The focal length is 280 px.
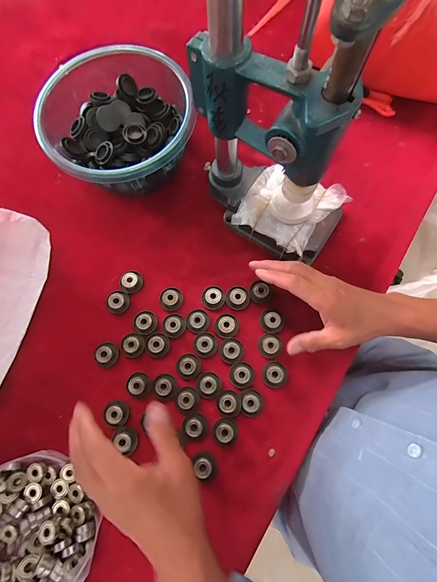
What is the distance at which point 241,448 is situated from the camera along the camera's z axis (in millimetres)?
353

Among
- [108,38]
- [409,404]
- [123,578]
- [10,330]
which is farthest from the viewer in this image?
[108,38]

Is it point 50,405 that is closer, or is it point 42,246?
point 50,405

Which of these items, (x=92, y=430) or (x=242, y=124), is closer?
(x=92, y=430)

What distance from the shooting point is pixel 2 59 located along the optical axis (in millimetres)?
516

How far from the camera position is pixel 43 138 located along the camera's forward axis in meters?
0.37

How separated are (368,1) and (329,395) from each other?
36.3 cm

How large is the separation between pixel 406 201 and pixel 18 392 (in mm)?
633

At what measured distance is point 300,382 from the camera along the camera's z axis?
0.37m

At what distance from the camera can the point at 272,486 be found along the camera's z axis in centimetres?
34.4

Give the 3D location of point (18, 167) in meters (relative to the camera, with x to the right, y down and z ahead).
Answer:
(-0.343, -0.212, 0.480)

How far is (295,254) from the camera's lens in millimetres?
376

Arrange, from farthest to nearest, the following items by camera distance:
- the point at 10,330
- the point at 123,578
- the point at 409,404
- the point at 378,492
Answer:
the point at 10,330, the point at 123,578, the point at 409,404, the point at 378,492

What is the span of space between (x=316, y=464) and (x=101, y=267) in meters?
0.39

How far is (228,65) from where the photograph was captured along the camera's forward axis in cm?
24.1

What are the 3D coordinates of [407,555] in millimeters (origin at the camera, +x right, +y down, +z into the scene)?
(128, 180, 190)

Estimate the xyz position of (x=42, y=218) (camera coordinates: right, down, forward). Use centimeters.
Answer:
(-27.8, -11.4, 44.1)

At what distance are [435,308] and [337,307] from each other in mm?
120

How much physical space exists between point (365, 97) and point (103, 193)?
1.483 ft

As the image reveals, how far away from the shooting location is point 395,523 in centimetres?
21.2

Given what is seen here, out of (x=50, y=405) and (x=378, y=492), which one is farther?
(x=50, y=405)

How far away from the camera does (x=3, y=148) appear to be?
484 mm

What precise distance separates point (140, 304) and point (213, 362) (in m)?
0.13
